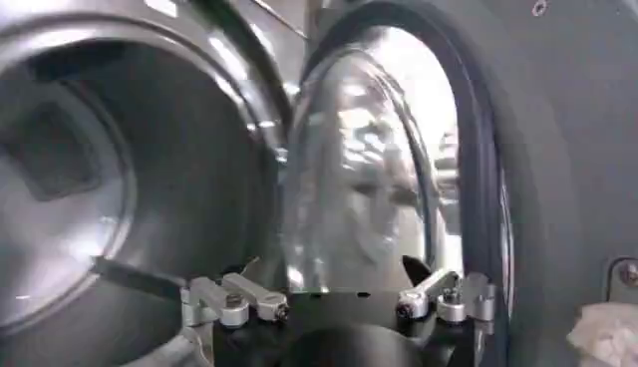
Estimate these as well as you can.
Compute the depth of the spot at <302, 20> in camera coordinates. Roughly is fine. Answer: Around 25 in.
